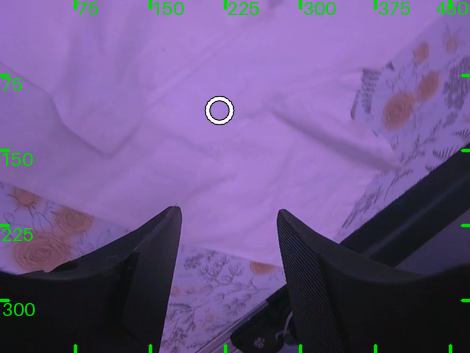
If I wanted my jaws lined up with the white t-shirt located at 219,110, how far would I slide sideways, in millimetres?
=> Taken left-right from the claw, the white t-shirt located at 219,110 is located 7 millimeters to the left.
